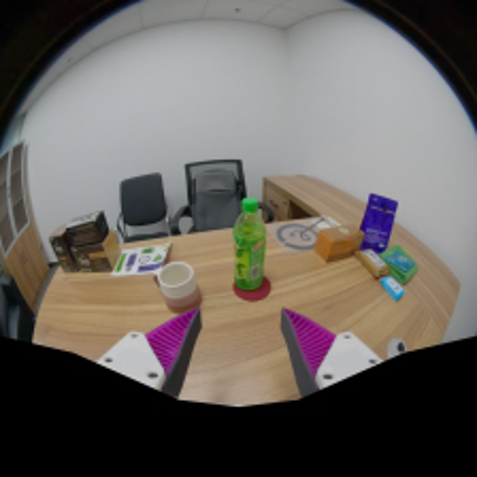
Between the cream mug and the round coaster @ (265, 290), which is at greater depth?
The round coaster, it's more distant.
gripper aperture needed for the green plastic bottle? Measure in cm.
I'd say 5.7 cm.
